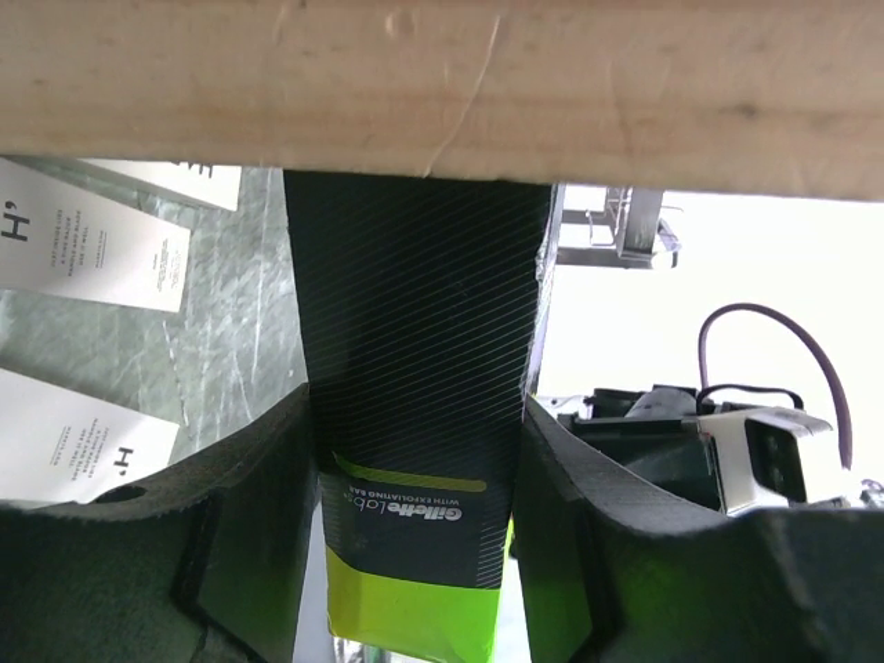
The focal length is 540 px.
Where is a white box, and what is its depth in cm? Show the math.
Location: (72, 242)
Edges: (81, 299), (96, 195)
Size in pixels = √((96 − 81)² + (299 − 195)²) = 105 px
True size ≈ 5.5 cm
Distance from the camera = focal length × true size / size in pixels = 540 × 5.5 / 105 = 28.3 cm
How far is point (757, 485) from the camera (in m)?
0.311
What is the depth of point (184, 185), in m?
0.347
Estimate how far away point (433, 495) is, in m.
0.131
